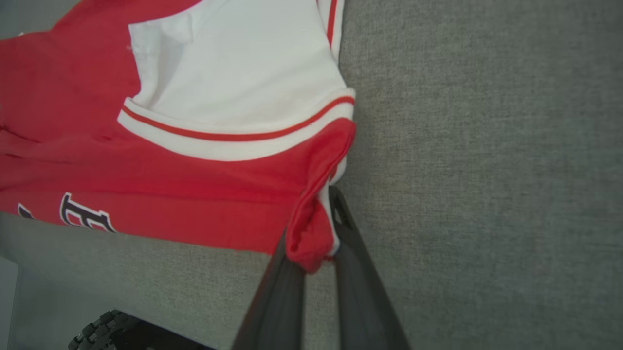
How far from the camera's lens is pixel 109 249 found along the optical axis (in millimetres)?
180

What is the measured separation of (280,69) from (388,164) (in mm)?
73

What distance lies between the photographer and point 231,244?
136mm

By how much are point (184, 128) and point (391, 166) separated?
0.386 feet

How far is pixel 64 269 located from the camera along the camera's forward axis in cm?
20.7

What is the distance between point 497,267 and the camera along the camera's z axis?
0.315 feet

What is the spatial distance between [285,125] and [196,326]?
0.14 m

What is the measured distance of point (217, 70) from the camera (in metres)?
0.14

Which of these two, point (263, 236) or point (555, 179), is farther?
point (263, 236)

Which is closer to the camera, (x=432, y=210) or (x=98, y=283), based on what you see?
(x=432, y=210)

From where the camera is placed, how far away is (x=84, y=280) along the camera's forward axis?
19.6cm

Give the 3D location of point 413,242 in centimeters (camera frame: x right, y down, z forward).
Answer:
(4.5, 3.0, 10.5)

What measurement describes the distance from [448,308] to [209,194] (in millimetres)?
135

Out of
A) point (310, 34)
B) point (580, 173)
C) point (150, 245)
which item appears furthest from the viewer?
point (150, 245)

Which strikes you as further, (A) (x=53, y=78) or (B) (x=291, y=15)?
(A) (x=53, y=78)

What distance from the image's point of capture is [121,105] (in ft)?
0.53

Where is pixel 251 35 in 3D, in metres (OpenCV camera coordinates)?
(-0.033, -0.077, 0.132)

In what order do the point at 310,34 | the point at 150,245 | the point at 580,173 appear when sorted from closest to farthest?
the point at 580,173, the point at 310,34, the point at 150,245

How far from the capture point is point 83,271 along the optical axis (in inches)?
7.65

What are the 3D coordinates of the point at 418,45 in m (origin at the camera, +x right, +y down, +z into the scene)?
(0.049, -0.058, 0.107)

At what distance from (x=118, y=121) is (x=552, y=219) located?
0.790 ft

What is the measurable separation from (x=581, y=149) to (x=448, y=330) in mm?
91

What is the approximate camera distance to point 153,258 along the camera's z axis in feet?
0.54
